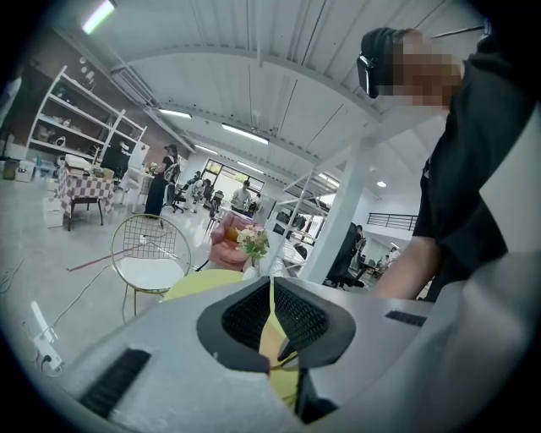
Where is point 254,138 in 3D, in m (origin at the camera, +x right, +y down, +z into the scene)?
(-0.415, -1.771, 2.733)

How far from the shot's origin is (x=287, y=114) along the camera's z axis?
2.071 m

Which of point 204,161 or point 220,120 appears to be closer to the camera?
point 220,120

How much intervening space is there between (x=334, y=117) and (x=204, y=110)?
3.281 m

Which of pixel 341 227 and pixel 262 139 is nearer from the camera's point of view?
pixel 341 227

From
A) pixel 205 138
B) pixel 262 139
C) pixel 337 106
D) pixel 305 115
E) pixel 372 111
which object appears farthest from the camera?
pixel 205 138

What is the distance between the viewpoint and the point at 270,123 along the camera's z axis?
100.43 inches

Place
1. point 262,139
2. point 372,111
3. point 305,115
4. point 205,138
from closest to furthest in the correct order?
1. point 372,111
2. point 305,115
3. point 262,139
4. point 205,138

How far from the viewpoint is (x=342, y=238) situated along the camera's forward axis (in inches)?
60.54

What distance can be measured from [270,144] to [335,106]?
1.941 meters

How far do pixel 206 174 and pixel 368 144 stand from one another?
4978mm

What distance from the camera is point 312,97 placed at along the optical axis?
4.898 ft

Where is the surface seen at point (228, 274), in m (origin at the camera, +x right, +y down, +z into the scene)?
(-0.221, 0.313, 0.601)

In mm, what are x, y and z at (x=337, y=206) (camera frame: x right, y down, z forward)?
(866, -89, 1567)

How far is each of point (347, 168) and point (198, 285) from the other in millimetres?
2084

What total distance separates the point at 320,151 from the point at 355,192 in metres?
1.758

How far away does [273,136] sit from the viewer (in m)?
2.996

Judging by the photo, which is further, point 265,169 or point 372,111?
point 265,169

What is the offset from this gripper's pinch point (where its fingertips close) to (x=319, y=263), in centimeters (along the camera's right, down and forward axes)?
(60.5, 59.4, 142.7)

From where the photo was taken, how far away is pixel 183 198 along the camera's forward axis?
355.0 cm

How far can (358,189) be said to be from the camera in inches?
60.18

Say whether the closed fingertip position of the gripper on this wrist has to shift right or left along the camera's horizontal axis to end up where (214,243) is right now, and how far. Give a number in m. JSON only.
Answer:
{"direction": "left", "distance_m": 0.751}

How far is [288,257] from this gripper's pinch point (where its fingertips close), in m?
1.896

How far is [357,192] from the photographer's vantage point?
152.9 cm

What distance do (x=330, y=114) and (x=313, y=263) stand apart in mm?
2300

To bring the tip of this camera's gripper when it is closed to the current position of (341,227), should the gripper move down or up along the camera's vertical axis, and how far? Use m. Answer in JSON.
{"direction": "down", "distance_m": 0.122}

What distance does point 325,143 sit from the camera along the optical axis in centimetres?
242.4
